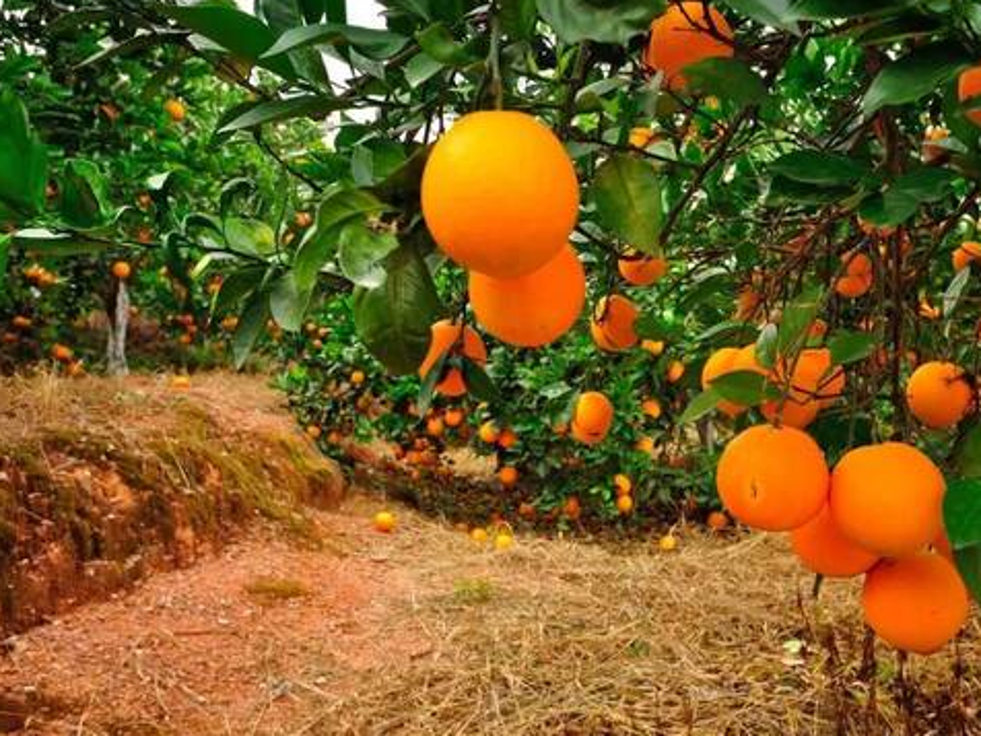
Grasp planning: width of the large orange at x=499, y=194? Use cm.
That'd be about 8cm.
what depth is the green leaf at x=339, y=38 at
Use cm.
Close to 65cm.
